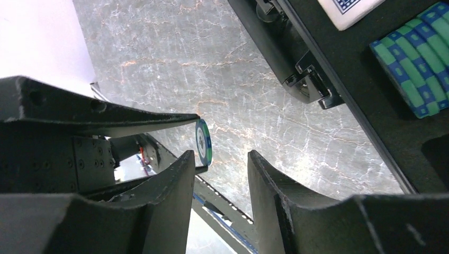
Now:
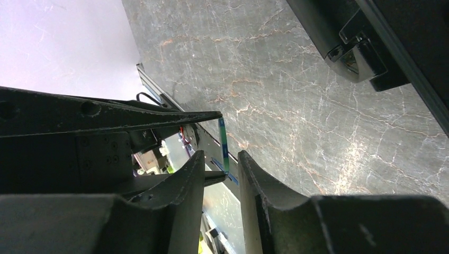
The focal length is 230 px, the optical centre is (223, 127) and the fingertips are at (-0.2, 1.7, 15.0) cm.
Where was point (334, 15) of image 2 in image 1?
[288, 51]
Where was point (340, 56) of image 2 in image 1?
[295, 82]
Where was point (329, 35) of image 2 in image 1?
[286, 66]
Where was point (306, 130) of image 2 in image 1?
[267, 144]
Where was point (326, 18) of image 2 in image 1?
[283, 53]
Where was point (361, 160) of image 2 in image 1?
[312, 167]
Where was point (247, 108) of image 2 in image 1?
[212, 126]
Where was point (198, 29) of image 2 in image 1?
[165, 53]
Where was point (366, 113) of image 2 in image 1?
[315, 128]
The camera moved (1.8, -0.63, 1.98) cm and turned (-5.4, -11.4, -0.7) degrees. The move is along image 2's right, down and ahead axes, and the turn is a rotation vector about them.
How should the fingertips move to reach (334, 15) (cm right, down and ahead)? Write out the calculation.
Same point in image 1: (288, 51)
Lens distortion: small
With the camera's turn undone = (288, 51) rotated by (5.4, 11.4, 0.7) degrees = (346, 20)
Shift in x = 346 − 334 = 12 px
Pixels from centre = 346 − 223 = 123 px
Depth = (focal length × move right − pixels from centre × move ahead) ÷ shift = (230 × 1.8 − 123 × 1.98) ÷ 12 = (414 − 243.54) ÷ 12 = 170.46 ÷ 12 = 14.2 cm
Right of the camera = (x − centre x) × depth ÷ focal length = (334 − 223) × 14.2 ÷ 230 = 6.9 cm
Down from the camera = (y − centre y) × depth ÷ focal length = (15 − 127) × 14.2 ÷ 230 = -6.9 cm
Offset = (right, down, depth) − fingertips = (6.9, -6.9, 14.2) − (-0.2, 1.7, 15.0) = (7.1, -8.6, -0.8) cm
Would the fingertips close on that exact spot? no
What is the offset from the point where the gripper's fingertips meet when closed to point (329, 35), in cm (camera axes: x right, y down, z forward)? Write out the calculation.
Same point in image 1: (286, 66)
Lens distortion: small, but the parallax is too slight for a reliable depth
Depth ≈ 13.8 cm
Right of the camera = (x − centre x) × depth ÷ focal length = (329 − 223) × 13.8 ÷ 230 = 6.4 cm
Down from the camera = (y − centre y) × depth ÷ focal length = (35 − 127) × 13.8 ÷ 230 = -5.5 cm
Offset = (right, down, depth) − fingertips = (6.4, -5.5, 13.8) − (-0.2, 1.7, 15.0) = (6.6, -7.2, -1.2) cm
Would the fingertips close on that exact spot? no
